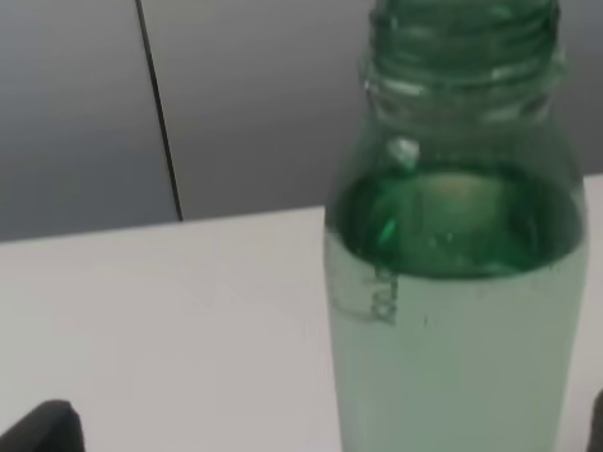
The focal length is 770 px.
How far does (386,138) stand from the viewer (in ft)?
0.544

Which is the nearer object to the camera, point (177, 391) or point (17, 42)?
point (177, 391)

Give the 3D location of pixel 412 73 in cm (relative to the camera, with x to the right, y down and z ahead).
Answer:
(2.2, -3.0, 15.4)

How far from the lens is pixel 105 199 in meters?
0.617

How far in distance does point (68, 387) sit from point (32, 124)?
27.9 centimetres

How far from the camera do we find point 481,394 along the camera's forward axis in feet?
0.621

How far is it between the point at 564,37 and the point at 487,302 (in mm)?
469

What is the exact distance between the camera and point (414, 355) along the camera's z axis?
0.603 ft

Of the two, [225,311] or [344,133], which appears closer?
[225,311]

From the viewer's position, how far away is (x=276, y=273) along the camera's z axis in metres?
0.428

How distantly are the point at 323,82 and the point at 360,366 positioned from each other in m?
0.414

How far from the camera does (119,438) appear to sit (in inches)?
13.13

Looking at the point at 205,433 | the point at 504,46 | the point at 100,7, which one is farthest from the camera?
the point at 100,7

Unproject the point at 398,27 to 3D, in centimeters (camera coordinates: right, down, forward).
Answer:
(1.9, -3.9, 15.2)

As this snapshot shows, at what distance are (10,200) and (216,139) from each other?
0.169m

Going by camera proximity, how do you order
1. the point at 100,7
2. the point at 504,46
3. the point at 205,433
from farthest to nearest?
the point at 100,7, the point at 205,433, the point at 504,46

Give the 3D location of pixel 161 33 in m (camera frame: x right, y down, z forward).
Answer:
(-0.099, -0.136, 0.550)

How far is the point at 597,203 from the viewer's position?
469 mm

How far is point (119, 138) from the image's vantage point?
0.590m

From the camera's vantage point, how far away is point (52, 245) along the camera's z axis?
46.8 centimetres

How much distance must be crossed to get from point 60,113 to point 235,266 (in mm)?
224

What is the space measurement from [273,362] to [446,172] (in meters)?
0.223

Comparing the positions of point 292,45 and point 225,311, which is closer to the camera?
point 225,311
